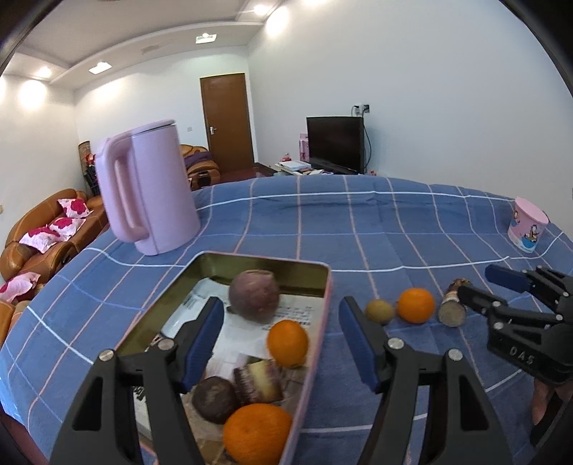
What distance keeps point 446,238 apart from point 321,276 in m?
0.267

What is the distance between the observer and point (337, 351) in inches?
6.71

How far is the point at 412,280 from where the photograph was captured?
23.0 cm

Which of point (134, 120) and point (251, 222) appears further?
point (134, 120)

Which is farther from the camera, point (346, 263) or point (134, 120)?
point (134, 120)

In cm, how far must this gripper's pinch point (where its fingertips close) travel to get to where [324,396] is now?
8.8

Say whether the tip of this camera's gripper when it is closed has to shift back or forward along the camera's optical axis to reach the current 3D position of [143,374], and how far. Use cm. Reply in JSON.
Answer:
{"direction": "back", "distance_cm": 7.8}

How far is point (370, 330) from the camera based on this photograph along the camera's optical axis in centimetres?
8.1

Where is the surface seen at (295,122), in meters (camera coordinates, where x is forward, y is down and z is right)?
(2.424, -1.518, 0.191)

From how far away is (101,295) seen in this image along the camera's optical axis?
23.7 centimetres

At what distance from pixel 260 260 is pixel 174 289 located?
9.3cm

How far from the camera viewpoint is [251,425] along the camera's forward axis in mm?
93

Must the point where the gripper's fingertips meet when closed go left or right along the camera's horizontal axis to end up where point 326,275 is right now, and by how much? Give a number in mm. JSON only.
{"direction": "right", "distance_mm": 44}

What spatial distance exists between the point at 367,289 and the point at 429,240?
0.562 ft

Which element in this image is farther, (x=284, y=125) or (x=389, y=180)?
(x=284, y=125)

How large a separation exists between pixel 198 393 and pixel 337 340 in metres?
0.125

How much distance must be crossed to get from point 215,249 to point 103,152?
22.3cm

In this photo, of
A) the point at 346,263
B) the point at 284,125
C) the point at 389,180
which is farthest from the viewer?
the point at 284,125

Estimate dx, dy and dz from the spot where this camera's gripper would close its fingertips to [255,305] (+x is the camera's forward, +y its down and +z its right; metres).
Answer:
(0.050, 0.017, -0.021)

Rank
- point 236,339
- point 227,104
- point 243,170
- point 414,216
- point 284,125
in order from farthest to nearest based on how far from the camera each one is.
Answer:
point 243,170 > point 227,104 > point 284,125 > point 414,216 > point 236,339

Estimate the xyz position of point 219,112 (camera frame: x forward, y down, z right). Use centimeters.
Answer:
(347.5, -249.5, -114.7)

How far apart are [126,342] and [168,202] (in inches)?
9.37

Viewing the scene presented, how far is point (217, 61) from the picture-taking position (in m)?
2.938

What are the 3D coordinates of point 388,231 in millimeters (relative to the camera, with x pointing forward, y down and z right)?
(328, -21, 177)

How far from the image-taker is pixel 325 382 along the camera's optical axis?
0.146 m

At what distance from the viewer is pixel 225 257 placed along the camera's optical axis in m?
0.233

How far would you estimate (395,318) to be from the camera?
0.189 meters
